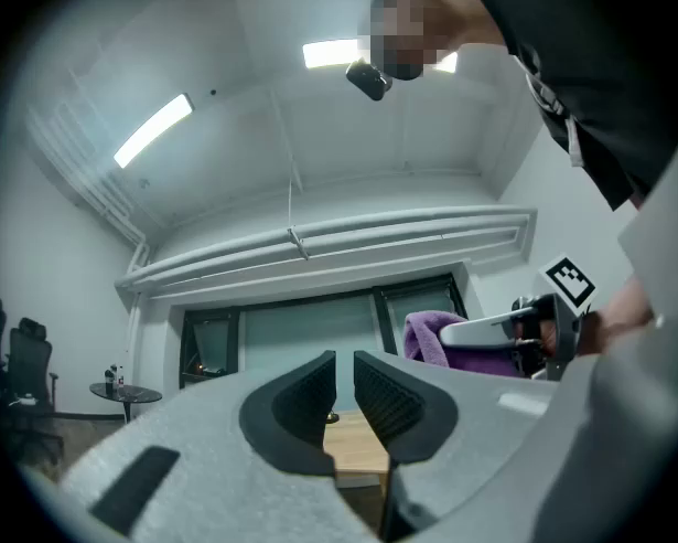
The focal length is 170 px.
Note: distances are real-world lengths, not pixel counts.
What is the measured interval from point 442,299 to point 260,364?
7.233 ft

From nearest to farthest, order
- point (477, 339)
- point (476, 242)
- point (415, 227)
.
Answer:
point (477, 339) < point (415, 227) < point (476, 242)

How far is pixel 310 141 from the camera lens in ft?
5.358

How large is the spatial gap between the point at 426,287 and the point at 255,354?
210.4 cm

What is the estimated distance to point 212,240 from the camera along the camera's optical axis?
5.968 feet

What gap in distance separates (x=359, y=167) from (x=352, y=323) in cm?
197.6

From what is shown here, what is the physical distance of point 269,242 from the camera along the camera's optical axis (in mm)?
1247

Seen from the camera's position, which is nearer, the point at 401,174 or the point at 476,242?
the point at 476,242

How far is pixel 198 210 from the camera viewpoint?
6.570 feet

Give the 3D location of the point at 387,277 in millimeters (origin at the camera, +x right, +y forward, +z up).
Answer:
(507, 1703, -64)

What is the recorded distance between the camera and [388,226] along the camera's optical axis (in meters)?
1.416

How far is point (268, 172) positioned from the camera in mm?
1830

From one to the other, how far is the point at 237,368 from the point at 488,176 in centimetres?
446.8

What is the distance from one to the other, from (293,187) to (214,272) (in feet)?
4.740

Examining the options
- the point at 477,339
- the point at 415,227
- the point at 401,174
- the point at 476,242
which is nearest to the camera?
the point at 477,339

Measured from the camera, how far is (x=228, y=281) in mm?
1670

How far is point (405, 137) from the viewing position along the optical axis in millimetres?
1701

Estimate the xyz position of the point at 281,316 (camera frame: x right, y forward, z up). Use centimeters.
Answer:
(-65.4, 182.0, -50.7)

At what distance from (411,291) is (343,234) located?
106.0 centimetres

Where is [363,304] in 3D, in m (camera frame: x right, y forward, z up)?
(0.266, 1.802, -0.359)

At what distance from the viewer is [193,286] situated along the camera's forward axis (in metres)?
1.657

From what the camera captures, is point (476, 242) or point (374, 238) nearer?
point (374, 238)

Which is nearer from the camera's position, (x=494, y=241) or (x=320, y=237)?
(x=320, y=237)
